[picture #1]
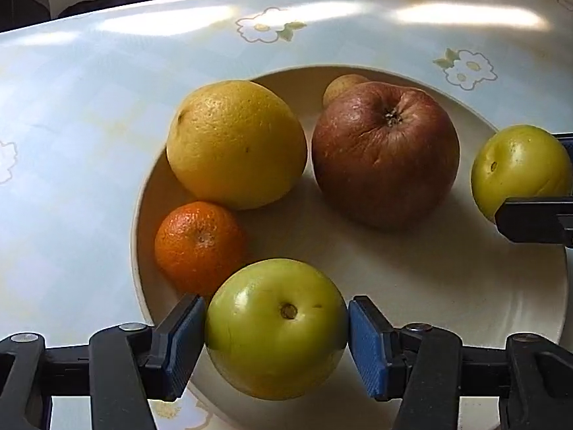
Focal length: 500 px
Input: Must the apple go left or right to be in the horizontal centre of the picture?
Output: Left.
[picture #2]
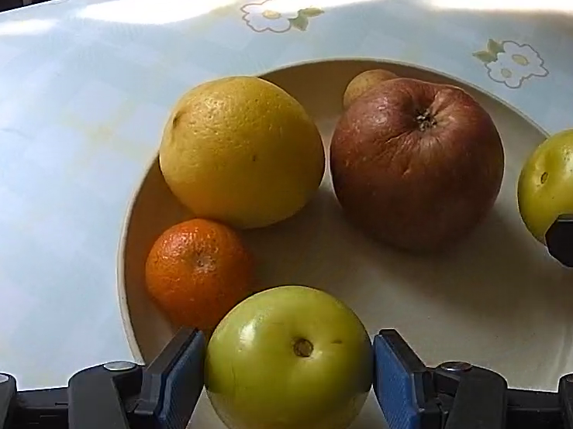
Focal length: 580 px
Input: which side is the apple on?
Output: Right.
